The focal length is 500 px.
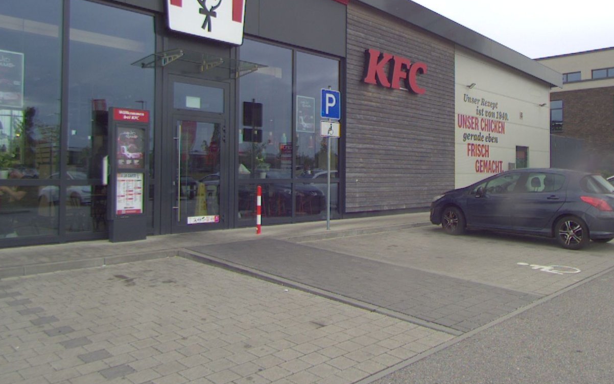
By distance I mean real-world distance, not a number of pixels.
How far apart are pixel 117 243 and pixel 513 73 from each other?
1752 centimetres

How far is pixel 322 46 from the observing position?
1248 cm

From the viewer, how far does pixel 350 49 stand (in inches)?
522

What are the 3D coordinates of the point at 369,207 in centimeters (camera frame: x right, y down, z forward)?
(179, 41, 1417)

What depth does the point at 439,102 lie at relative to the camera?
16232mm

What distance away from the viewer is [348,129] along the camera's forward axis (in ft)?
36.4

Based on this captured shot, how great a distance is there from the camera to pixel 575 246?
352 inches

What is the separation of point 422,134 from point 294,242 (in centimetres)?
855

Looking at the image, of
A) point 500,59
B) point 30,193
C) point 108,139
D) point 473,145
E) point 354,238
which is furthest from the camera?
point 30,193

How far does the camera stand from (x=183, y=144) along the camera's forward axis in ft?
138

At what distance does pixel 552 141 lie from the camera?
23.3 meters

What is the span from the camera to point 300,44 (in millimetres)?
12151

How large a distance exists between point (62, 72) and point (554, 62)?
3622 centimetres

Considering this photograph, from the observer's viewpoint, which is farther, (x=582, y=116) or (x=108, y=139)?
(x=582, y=116)

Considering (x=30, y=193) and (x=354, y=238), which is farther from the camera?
(x=30, y=193)

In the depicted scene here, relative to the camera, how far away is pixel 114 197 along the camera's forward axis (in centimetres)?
896

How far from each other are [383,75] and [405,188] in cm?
335

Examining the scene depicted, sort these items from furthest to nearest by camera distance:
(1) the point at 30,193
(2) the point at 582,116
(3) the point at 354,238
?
(1) the point at 30,193
(2) the point at 582,116
(3) the point at 354,238

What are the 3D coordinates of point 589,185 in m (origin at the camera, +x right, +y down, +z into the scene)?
(5.29, -0.11, 9.07)

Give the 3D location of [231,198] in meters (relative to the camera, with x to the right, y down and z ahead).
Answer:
(-1.62, 0.13, 11.04)

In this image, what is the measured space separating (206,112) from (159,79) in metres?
1.14

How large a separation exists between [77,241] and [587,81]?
3256 cm

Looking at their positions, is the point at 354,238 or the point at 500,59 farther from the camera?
the point at 500,59
